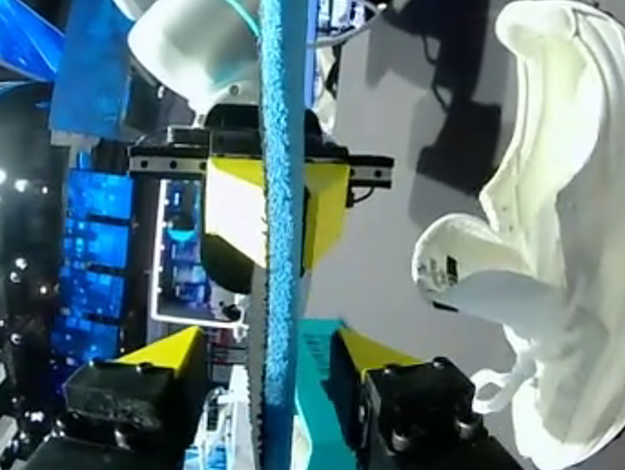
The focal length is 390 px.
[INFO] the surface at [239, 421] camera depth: 15.8 feet
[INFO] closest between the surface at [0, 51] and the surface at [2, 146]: the surface at [0, 51]
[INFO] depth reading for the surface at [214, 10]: 0.9 feet
